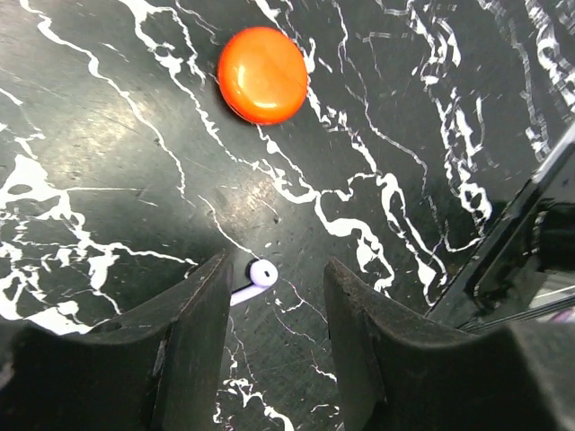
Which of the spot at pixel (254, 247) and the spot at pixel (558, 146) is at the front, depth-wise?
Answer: The spot at pixel (254, 247)
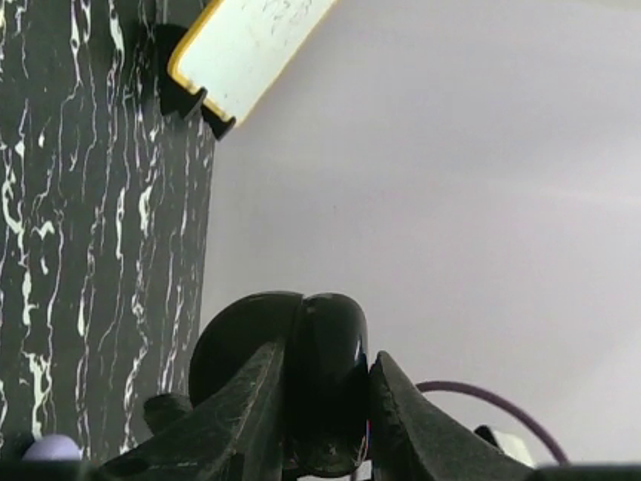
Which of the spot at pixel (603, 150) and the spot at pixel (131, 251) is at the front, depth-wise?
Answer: The spot at pixel (131, 251)
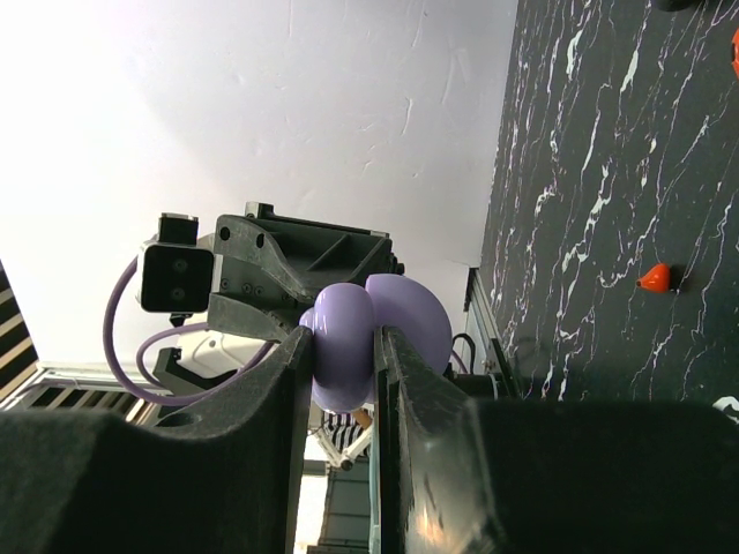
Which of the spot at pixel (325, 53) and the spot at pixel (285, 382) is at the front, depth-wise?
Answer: The spot at pixel (285, 382)
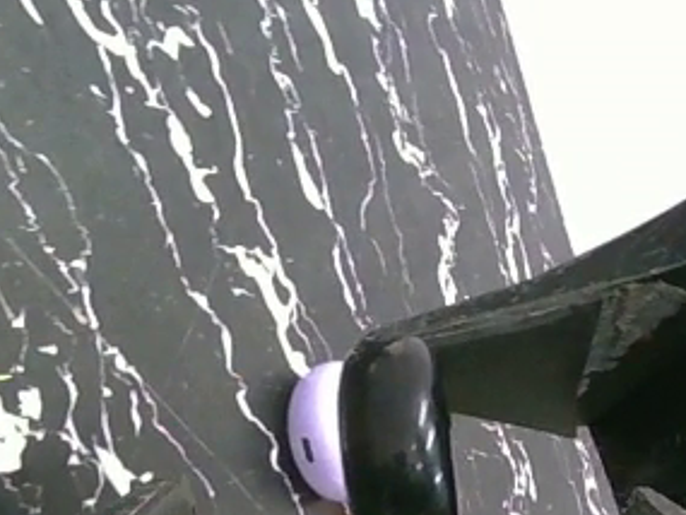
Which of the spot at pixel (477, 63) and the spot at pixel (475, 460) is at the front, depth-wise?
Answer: The spot at pixel (475, 460)
